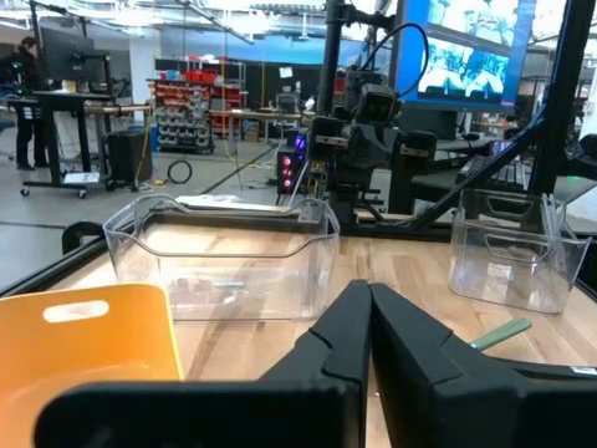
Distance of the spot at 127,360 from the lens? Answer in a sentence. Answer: The spot at 127,360 sits 343mm from the camera.
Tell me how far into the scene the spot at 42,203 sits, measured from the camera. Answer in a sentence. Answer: The spot at 42,203 lies at roughly 3078mm from the camera.
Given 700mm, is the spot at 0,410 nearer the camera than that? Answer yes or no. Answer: yes
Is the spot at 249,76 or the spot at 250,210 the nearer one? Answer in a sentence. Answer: Between the spot at 249,76 and the spot at 250,210, the one that comes first in depth is the spot at 250,210.
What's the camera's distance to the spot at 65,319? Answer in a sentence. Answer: The image puts the spot at 65,319 at a depth of 326mm.
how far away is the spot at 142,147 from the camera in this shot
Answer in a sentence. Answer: In camera coordinates, the spot at 142,147 has a depth of 3504mm.
